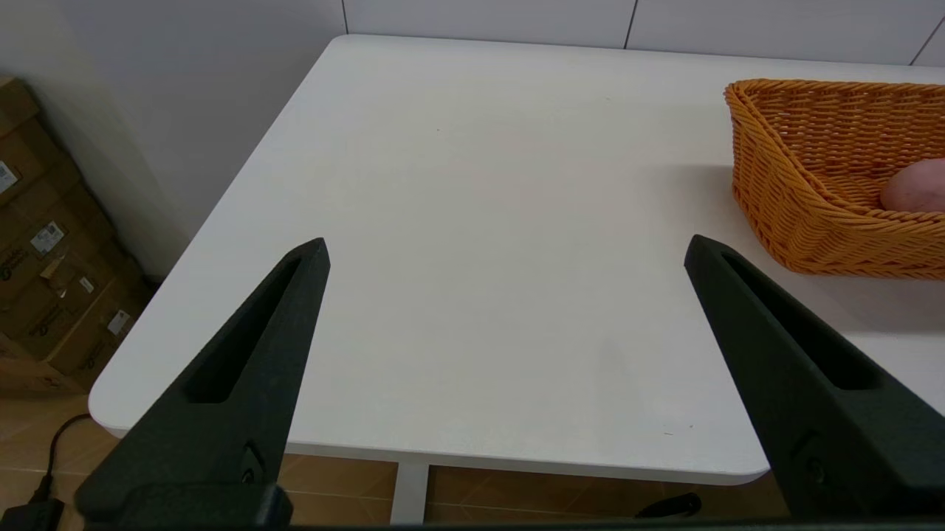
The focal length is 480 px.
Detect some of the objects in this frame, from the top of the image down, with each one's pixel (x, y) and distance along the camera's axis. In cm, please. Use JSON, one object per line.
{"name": "brown cardboard box", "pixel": [26, 152], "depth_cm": 87.2}
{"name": "brown wicker basket", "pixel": [813, 160], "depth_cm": 46.7}
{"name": "brown cardboard box", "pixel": [16, 217], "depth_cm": 87.0}
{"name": "brown cardboard box", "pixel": [48, 239], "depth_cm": 93.2}
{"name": "brown cardboard box", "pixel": [74, 365], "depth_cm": 102.2}

